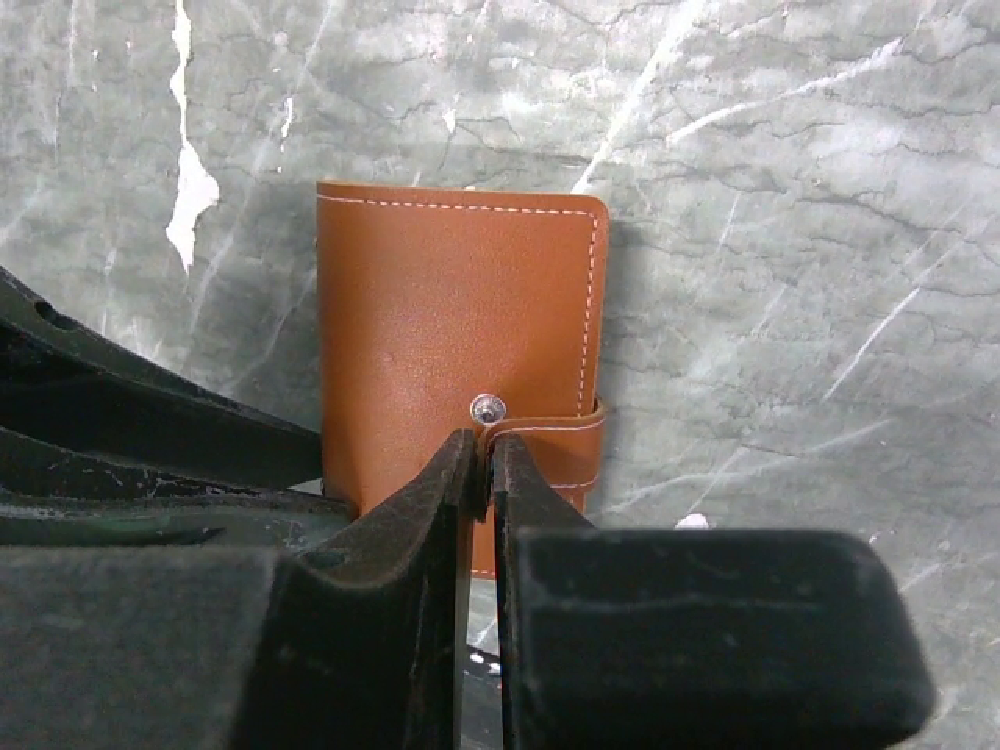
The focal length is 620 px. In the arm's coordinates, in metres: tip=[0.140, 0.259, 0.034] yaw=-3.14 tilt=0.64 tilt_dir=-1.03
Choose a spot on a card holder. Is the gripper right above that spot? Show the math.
Card holder: at (463, 296)
Where the gripper would land: (505, 432)
Offset right in the image ≈ -0.011 m
Offset up in the image ≈ 0.034 m
Image right, in the arm's axes = (cos(yaw), sin(yaw)) = (cos(-3.14), sin(-3.14)) = (-1.000, -0.002)
Image up, in the arm's axes = (-sin(yaw), cos(yaw)) = (0.002, -1.000)
Move = offset right * image right + offset up * image up = -0.011 * (-1.000, -0.002) + 0.034 * (0.002, -1.000) = (0.011, -0.034) m
Goal = tip + move = (0.140, 0.259) + (0.011, -0.034) = (0.151, 0.225) m
Distance to move = sqrt(0.011^2 + (-0.034)^2) = 0.036 m
Lined up (within 0.02 m)? 0.036 >= 0.02, so no
